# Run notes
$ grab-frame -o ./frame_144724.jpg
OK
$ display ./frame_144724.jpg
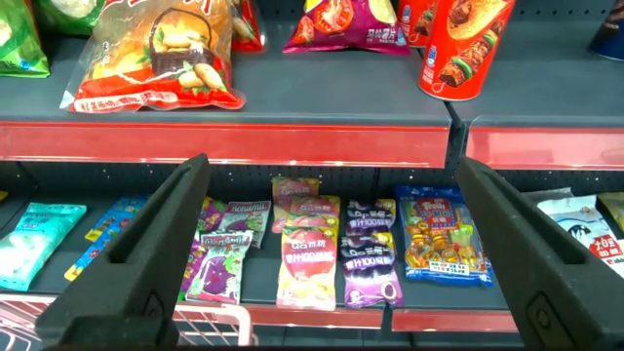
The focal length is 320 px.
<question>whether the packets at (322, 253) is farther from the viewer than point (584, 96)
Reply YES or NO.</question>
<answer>YES</answer>
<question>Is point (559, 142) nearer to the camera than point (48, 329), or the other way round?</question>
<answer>point (48, 329)</answer>
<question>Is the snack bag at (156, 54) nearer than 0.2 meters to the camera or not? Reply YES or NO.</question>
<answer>NO</answer>
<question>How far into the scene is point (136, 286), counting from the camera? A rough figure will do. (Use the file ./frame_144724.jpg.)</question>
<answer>0.07 meters</answer>
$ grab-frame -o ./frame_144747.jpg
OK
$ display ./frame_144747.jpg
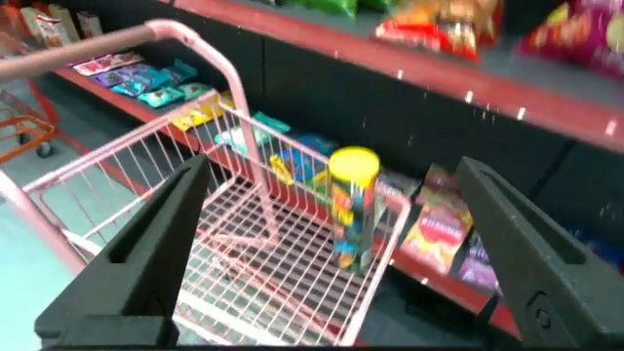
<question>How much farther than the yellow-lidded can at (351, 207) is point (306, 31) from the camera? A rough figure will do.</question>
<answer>0.13 meters</answer>
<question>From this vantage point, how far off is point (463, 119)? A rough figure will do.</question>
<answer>0.78 meters</answer>
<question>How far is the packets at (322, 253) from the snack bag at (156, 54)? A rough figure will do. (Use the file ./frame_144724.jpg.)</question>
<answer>0.45 meters</answer>
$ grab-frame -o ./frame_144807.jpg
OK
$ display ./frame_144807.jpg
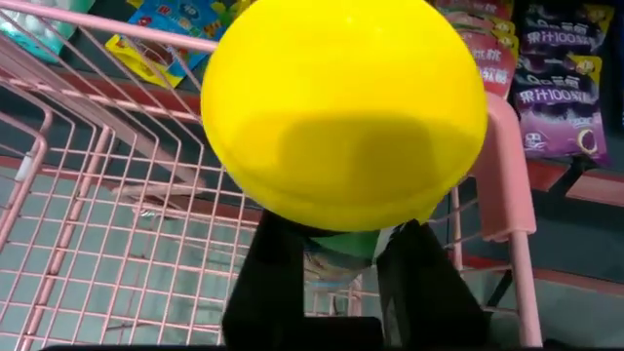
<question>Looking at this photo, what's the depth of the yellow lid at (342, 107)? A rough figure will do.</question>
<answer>0.07 meters</answer>
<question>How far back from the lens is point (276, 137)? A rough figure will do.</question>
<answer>0.07 meters</answer>
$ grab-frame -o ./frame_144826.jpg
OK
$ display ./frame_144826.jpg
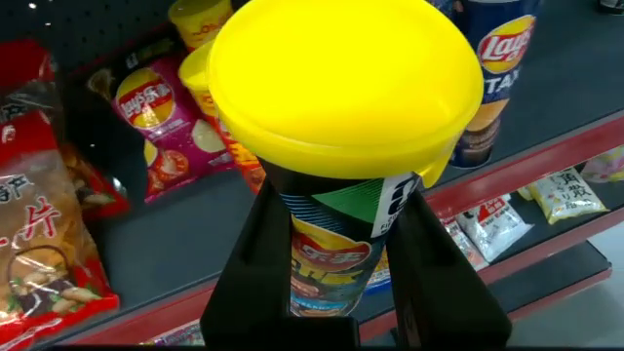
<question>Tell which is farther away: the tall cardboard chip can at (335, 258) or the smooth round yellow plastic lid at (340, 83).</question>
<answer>the tall cardboard chip can</answer>
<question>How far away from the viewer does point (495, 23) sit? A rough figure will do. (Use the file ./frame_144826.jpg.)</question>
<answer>0.25 meters</answer>
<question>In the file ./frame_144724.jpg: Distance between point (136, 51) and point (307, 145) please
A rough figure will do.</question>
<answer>0.20 meters</answer>
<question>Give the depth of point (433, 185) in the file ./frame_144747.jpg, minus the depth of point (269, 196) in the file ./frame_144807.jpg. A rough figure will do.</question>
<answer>0.81 meters</answer>
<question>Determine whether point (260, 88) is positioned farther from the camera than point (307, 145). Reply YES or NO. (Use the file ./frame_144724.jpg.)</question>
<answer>YES</answer>
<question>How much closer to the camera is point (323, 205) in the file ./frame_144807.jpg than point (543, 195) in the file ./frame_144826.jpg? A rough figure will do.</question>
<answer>0.69 meters</answer>
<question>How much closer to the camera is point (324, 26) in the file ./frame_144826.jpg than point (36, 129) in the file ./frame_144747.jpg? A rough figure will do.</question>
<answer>1.54 meters</answer>
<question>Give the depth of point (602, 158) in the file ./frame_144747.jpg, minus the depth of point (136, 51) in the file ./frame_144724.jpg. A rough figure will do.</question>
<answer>0.35 meters</answer>
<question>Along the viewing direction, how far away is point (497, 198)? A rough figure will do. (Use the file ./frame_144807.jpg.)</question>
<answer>0.16 meters</answer>
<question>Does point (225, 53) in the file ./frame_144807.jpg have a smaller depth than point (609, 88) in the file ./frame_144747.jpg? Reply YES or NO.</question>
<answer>YES</answer>
